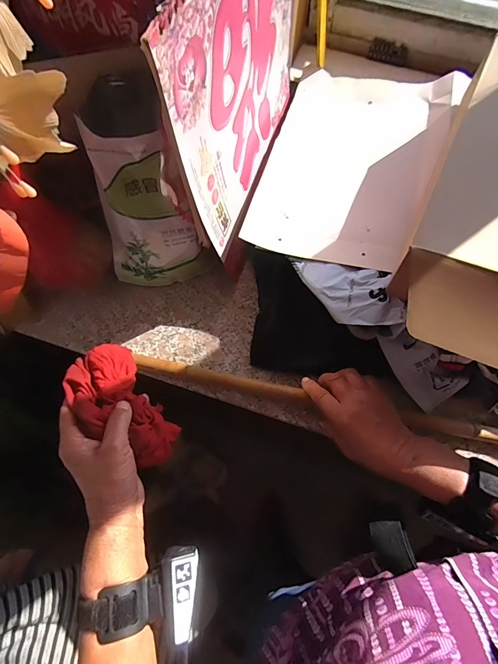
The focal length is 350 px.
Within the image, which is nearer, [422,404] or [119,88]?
[119,88]

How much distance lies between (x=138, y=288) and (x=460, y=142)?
524mm

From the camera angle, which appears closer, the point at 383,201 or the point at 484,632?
the point at 484,632

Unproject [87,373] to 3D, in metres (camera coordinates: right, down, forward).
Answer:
(-0.171, 0.044, 0.373)

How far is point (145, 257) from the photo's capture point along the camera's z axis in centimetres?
46.1

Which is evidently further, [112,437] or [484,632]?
[112,437]

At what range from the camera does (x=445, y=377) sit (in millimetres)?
457

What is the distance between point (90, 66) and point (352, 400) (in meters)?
0.443

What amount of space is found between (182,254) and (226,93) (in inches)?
7.46

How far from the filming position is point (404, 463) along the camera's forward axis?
1.177 feet

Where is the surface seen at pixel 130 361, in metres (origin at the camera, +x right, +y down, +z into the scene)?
(-0.138, 0.035, 0.413)

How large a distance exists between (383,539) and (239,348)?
0.279 m

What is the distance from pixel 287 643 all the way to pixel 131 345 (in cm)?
39.4

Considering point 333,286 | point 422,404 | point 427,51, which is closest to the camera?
point 333,286

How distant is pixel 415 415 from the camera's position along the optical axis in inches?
18.56

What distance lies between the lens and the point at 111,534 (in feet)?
0.969

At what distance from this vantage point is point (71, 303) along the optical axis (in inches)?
20.18

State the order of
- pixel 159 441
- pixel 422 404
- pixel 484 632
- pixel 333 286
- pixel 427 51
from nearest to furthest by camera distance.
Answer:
pixel 484 632
pixel 159 441
pixel 333 286
pixel 422 404
pixel 427 51

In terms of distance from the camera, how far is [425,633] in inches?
8.38

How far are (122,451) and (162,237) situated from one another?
0.252 m

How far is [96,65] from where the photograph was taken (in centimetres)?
35.8

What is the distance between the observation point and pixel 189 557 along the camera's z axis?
0.318 metres

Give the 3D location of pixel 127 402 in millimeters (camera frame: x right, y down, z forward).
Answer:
(-124, 72, 359)
